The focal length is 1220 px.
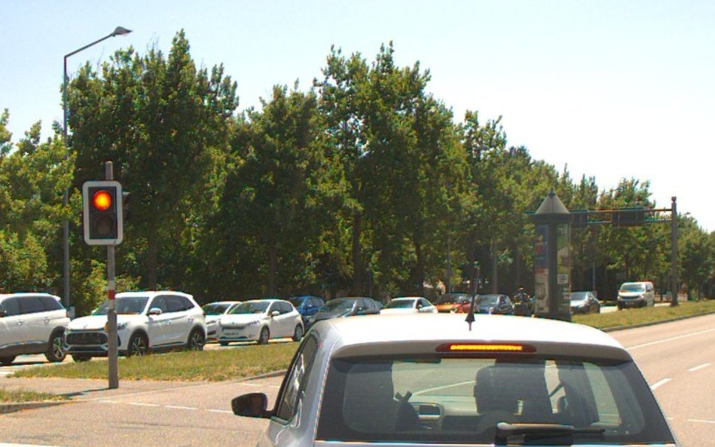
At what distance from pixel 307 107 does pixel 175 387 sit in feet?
122

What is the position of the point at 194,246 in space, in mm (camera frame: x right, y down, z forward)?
(-7588, 986, 56054)

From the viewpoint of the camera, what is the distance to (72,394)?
706 inches

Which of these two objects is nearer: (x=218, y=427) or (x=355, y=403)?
(x=355, y=403)

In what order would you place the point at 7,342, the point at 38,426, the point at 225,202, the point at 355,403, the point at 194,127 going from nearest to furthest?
the point at 355,403 < the point at 38,426 < the point at 7,342 < the point at 194,127 < the point at 225,202

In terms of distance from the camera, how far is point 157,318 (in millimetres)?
28848

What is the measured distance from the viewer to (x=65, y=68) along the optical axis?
41.9 m

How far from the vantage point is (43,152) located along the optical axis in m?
38.6

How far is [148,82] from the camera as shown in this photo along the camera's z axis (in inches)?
1746

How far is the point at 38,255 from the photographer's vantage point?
47232 mm

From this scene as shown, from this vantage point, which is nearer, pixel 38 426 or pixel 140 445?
pixel 140 445

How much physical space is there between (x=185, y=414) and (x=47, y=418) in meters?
1.79

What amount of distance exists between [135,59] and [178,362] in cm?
2111

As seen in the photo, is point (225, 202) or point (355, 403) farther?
point (225, 202)

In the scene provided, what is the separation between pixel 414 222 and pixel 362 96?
22.1 ft

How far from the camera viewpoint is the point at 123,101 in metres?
44.4

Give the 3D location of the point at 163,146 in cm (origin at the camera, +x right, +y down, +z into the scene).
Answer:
(-712, -270, 4441)

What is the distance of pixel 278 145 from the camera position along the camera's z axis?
176 ft

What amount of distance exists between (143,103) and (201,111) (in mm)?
2152

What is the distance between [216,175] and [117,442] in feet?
115

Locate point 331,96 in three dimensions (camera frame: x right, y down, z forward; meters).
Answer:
(-1.33, -6.14, 62.23)

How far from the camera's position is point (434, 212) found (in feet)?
237

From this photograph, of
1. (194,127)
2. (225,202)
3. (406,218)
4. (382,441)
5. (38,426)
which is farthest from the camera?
(406,218)
